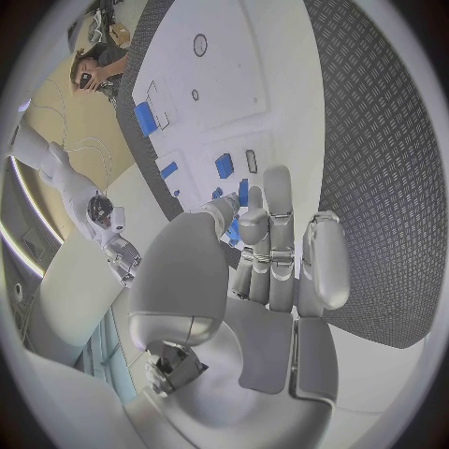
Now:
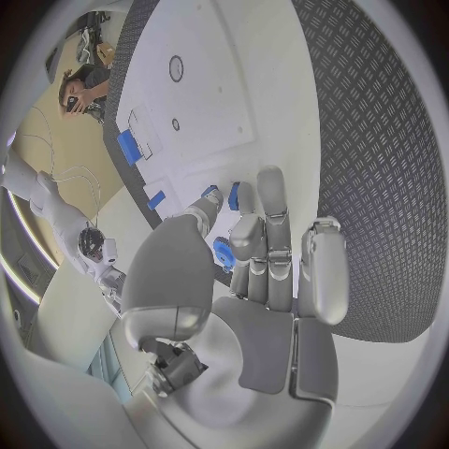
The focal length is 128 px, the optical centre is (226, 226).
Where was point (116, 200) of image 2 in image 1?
[126, 176]
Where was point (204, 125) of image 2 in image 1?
[222, 97]
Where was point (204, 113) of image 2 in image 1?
[223, 86]
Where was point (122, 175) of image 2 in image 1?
[133, 149]
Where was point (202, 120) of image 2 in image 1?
[221, 91]
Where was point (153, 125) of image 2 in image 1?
[172, 97]
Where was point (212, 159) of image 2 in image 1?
[228, 129]
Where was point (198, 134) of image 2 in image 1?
[216, 104]
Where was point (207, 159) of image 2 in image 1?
[222, 129]
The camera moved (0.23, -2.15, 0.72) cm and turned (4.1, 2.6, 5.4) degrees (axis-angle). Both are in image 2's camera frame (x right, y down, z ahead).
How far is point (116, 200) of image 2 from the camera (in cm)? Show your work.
Match in image 1: (126, 176)
Lens distortion: too large to triangulate
Depth: about 101.2 cm
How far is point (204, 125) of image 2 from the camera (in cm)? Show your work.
Match in image 1: (222, 97)
Lens distortion: too large to triangulate
Depth: about 10.4 cm
